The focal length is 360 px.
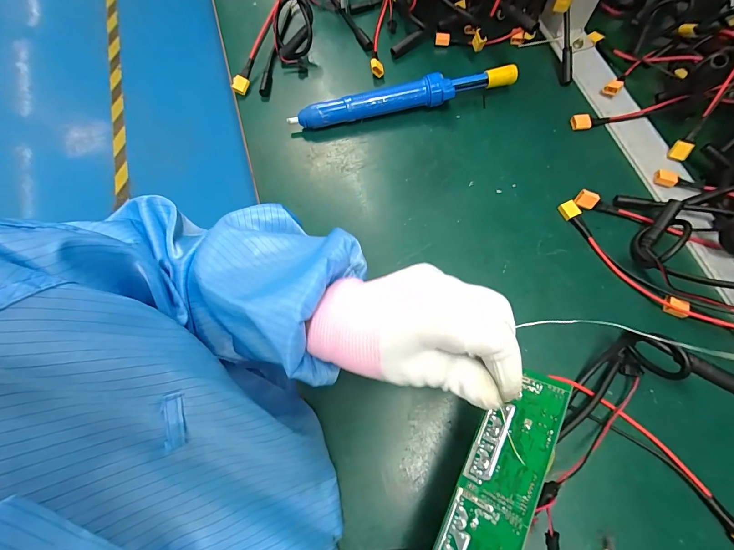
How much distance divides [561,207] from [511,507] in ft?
0.925

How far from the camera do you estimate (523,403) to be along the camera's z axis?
0.237 meters

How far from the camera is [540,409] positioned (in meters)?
0.230

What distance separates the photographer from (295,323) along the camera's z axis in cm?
20.1

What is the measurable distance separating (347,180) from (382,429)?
256mm

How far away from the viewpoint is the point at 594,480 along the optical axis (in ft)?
0.955

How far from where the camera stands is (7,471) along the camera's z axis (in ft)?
0.478

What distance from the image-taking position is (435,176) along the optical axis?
392 mm

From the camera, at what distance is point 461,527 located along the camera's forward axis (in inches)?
8.70

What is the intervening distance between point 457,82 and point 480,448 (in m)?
0.378

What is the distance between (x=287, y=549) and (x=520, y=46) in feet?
1.896

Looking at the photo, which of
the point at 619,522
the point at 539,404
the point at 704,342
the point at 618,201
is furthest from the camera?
the point at 618,201

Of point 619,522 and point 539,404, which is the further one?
point 619,522

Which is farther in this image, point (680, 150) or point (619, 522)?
point (680, 150)

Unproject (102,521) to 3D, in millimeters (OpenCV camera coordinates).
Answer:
(-125, 117, 169)

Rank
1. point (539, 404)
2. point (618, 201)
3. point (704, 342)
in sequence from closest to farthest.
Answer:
point (539, 404) < point (704, 342) < point (618, 201)

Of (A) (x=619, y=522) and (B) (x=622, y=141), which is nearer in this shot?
(A) (x=619, y=522)

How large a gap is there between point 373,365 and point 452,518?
0.114 m

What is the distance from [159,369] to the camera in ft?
0.682

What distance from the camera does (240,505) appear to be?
0.705ft

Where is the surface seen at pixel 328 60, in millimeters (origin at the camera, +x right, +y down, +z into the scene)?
(-50, -280, 467)

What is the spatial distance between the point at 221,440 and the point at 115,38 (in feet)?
7.183

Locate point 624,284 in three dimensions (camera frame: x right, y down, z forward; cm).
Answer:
(24.7, 0.9, 34.4)
